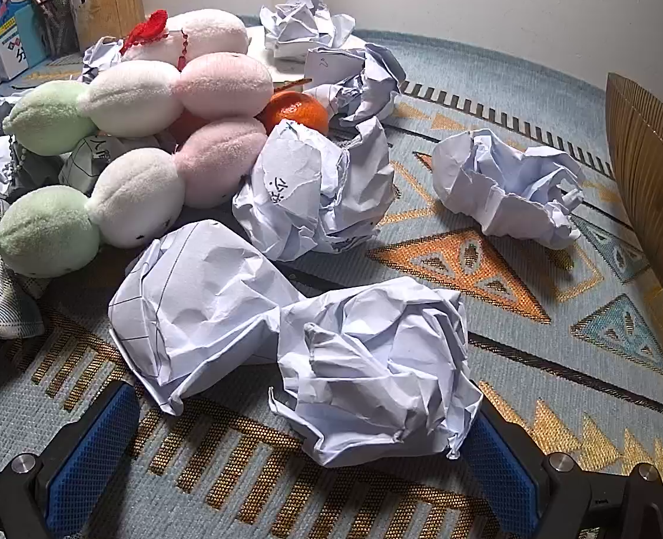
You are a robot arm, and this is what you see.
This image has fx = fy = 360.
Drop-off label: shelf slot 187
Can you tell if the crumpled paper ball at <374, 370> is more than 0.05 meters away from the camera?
Yes
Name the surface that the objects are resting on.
A patterned blue-grey cloth
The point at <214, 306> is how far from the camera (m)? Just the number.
0.100
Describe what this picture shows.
Several crumpled sheets of white paper lie on a patterned blue-grey cloth beside pink, white and green plush toys and an orange fruit, with two blue-padded gripper fingers in the foreground.
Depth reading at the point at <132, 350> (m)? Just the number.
0.098
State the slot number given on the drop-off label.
Slot 187
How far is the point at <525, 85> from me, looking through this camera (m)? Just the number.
0.284
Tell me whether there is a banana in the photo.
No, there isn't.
